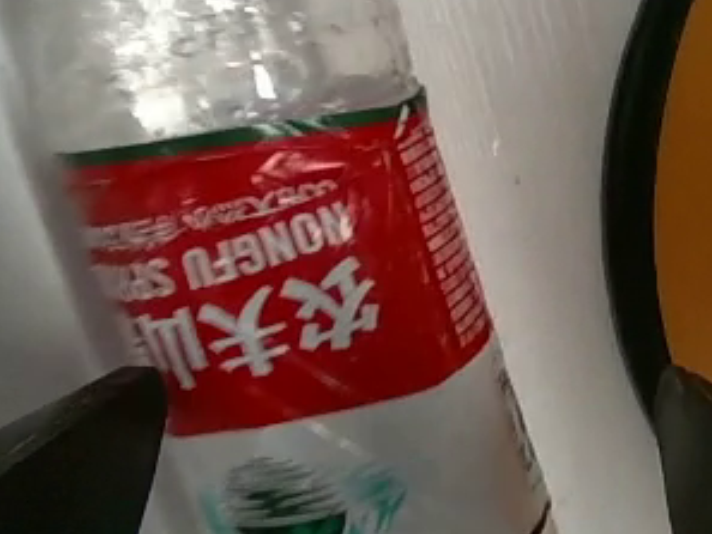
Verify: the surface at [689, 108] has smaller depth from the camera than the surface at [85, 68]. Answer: no
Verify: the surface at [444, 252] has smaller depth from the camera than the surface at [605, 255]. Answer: yes
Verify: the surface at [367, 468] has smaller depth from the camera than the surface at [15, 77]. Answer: yes
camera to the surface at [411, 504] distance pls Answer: 149 millimetres
